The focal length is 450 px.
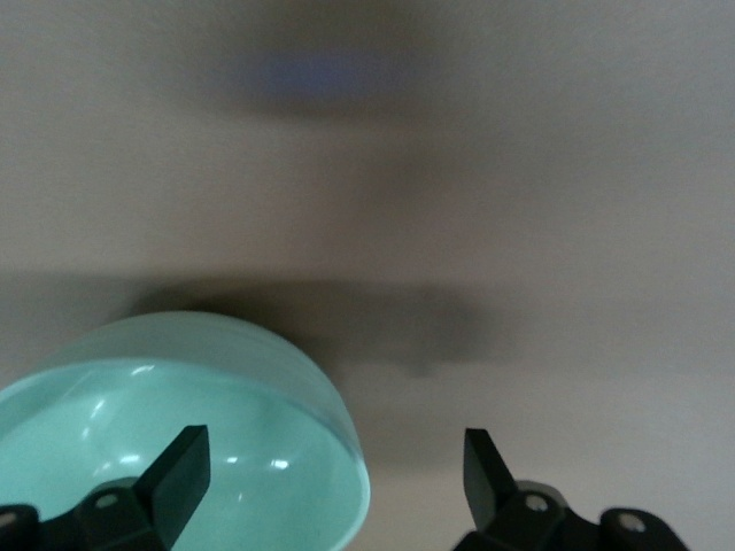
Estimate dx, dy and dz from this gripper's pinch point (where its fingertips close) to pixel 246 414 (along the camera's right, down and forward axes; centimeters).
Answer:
(-4.4, 0.1, 3.3)

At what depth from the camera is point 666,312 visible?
0.179 metres

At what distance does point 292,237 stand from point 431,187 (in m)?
0.052

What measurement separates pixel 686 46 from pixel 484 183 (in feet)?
0.224

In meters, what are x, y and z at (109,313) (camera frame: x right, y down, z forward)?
(-0.104, 0.015, 0.176)

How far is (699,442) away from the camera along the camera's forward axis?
220 millimetres

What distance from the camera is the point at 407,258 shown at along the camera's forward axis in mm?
165

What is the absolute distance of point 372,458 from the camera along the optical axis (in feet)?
0.737

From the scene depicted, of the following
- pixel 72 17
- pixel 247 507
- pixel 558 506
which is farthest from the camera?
pixel 247 507

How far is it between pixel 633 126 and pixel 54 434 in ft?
0.768

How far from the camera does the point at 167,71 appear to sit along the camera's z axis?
13.1cm

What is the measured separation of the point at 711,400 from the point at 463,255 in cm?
14.6

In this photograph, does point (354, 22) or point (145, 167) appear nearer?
point (354, 22)

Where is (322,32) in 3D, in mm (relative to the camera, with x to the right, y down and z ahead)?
(-14, -70, 126)

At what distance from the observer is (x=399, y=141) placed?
0.143m

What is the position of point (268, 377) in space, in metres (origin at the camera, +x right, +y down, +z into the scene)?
(-0.031, 0.030, 0.135)

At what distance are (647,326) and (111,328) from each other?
0.202 metres

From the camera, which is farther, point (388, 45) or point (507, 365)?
point (507, 365)

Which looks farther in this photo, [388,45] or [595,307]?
[595,307]

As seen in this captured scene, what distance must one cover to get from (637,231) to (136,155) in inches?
6.92

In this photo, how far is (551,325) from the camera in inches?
7.16

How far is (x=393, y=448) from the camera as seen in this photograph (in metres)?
0.221

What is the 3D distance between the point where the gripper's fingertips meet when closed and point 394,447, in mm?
66

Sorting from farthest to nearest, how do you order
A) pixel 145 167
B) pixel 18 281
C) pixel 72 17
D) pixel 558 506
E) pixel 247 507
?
pixel 247 507 > pixel 18 281 > pixel 145 167 > pixel 72 17 > pixel 558 506

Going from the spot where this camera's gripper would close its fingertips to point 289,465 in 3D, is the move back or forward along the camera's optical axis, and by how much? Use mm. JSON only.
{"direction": "forward", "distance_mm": 36}

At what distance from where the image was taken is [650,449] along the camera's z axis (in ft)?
0.734

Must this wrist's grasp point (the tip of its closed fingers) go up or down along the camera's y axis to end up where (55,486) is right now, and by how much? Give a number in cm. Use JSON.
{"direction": "down", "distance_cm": 2.1}
